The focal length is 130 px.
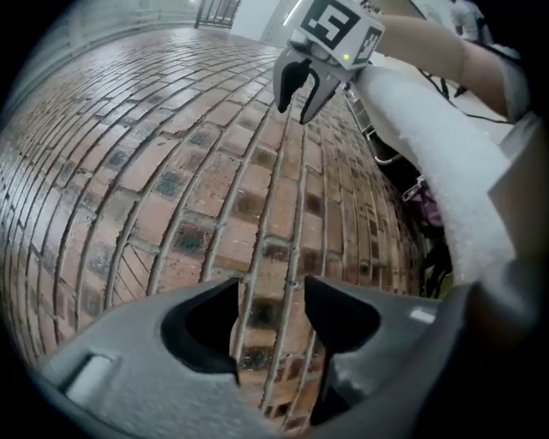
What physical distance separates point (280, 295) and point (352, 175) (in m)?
0.411

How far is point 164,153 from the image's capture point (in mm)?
158

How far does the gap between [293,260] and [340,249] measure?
12.0 centimetres

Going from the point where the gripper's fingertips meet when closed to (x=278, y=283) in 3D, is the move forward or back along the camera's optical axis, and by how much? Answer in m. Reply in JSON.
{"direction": "forward", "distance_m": 0.068}

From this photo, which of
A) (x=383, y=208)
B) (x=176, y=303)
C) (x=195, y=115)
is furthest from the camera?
(x=383, y=208)

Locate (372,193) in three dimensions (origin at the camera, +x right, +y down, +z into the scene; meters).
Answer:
(0.371, -0.088, 0.422)

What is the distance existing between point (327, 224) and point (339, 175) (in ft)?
0.579

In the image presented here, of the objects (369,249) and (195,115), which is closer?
(195,115)

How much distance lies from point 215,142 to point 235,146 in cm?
3.7

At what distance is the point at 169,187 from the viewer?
0.497ft

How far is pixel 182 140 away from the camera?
7.01 inches

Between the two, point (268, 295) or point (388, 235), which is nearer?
point (268, 295)

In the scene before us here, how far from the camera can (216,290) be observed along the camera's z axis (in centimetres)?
6.4

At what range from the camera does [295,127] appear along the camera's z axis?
0.329 m

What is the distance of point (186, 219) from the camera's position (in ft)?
0.496

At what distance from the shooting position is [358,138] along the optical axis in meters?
0.604

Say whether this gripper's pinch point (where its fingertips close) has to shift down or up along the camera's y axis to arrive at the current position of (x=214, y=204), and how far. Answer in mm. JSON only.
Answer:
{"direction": "up", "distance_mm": 70}

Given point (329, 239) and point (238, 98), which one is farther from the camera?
point (238, 98)

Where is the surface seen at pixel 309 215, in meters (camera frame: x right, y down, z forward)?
(0.065, -0.002, 0.242)

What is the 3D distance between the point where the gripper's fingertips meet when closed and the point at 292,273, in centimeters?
9.1

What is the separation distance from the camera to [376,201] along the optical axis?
0.415 meters

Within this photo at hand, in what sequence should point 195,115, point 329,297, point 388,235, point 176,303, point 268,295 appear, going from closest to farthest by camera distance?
point 176,303, point 329,297, point 268,295, point 195,115, point 388,235

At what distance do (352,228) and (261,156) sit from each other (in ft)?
0.889

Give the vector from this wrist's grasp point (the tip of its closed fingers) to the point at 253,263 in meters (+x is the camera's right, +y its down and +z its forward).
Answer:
(-0.038, 0.012, 0.062)

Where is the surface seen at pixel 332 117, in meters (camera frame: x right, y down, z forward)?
(0.289, -0.504, 0.528)

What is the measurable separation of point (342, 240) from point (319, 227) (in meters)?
0.072

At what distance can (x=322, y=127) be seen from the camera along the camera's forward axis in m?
0.413
